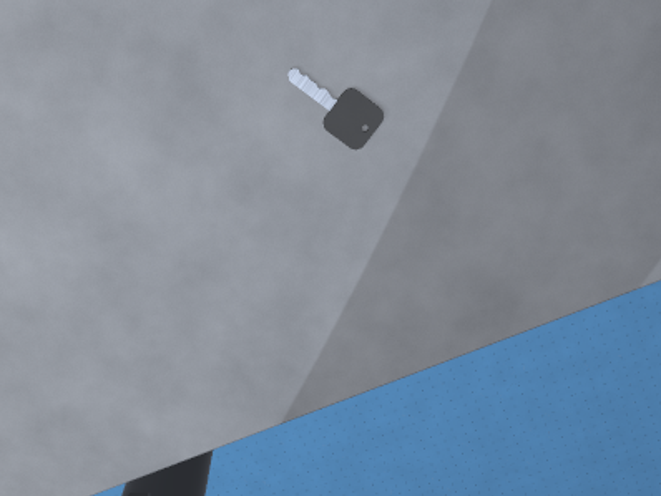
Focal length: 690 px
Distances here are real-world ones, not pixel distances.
The Euclidean distance from the spot at pixel x=236, y=12 to the spot at pixel x=397, y=425 measures 1.305 m.
The key at x=342, y=111 is at a depth of 0.390 m.
A string stretched from the key at x=342, y=111 to the spot at pixel x=271, y=442 would measure 1.279 m.
